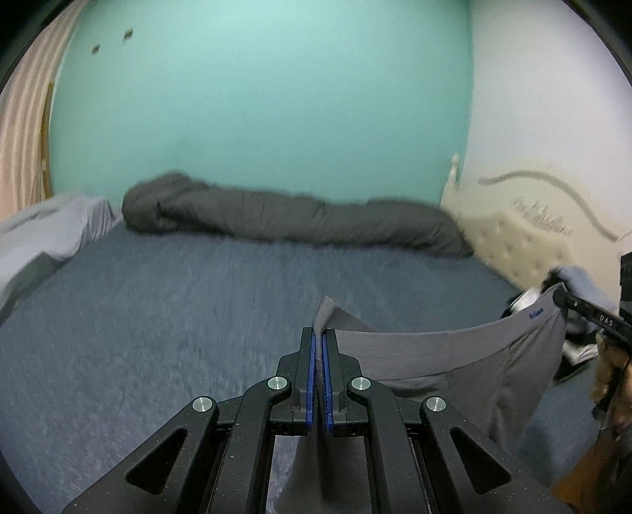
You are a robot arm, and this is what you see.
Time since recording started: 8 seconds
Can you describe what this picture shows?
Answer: A black gripper holds up a piece of grey clothing over a large bed in a bedroom, with a second gripping tool holding the cloth on the right.
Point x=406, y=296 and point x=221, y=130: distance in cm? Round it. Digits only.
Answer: 117
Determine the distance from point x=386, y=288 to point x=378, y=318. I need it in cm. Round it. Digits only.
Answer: 19
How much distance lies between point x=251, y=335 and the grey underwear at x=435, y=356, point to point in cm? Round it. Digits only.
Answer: 43
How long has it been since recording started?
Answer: 8 seconds
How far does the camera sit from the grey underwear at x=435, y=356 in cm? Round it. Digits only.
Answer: 18
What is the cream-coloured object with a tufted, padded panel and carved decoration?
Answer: It is the headboard of a bed.
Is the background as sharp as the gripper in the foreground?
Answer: No, the background looks softer than the gripper.
